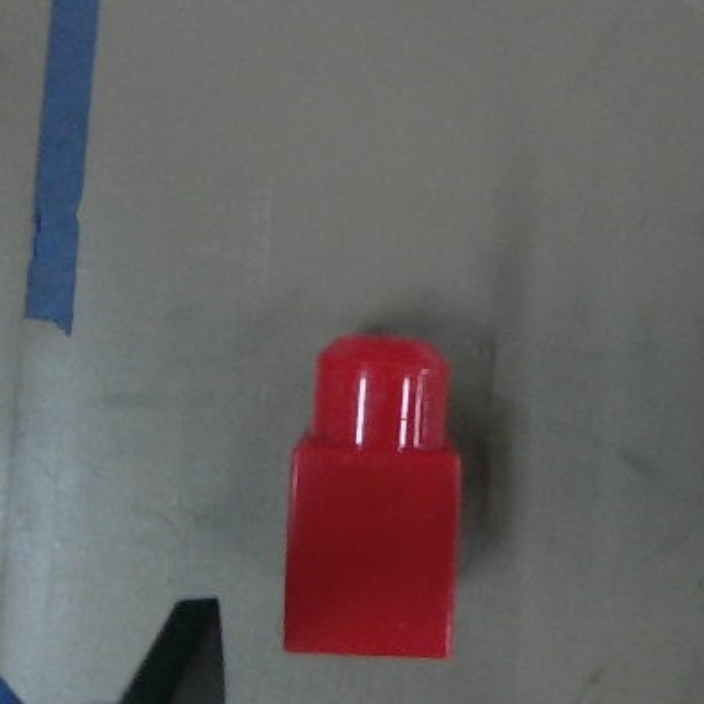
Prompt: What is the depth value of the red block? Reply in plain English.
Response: The depth of the red block is 0.152 m.

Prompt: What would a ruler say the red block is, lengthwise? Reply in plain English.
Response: The overall length of the red block works out to 0.059 m.

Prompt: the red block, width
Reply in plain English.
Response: The width of the red block is 0.031 m.

